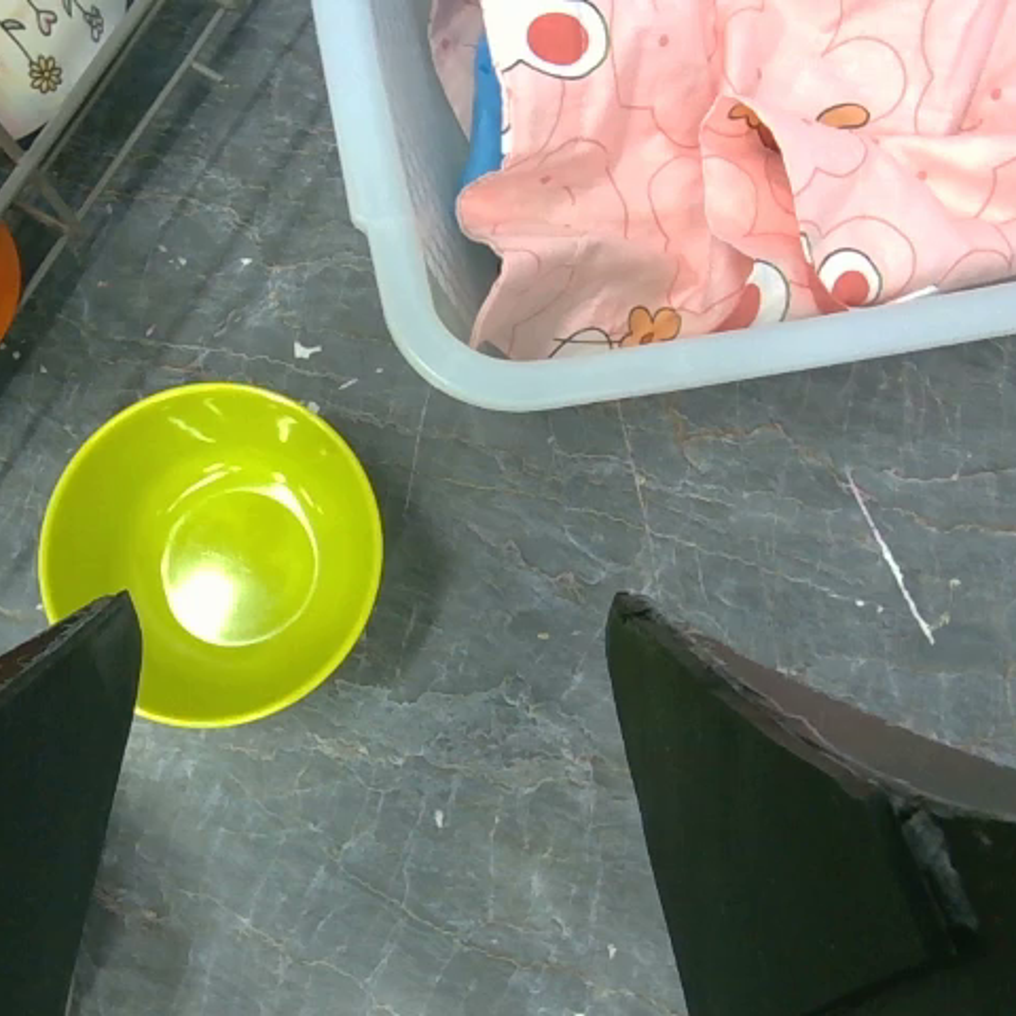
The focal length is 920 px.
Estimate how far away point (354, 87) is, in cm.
26.8
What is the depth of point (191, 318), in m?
0.370
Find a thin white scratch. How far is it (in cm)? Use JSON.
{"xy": [892, 566], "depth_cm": 33.1}
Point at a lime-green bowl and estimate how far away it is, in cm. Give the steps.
Location: (214, 509)
Edge pixels: (101, 430), (331, 670)
Apparent span = √((331 - 101)² + (670 - 430)²) = 332 px
True span ≈ 11.2 cm
Depth = focal length · true span / apparent span = 920 · 11.2 / 332 = 31.0 cm
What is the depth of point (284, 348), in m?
0.364
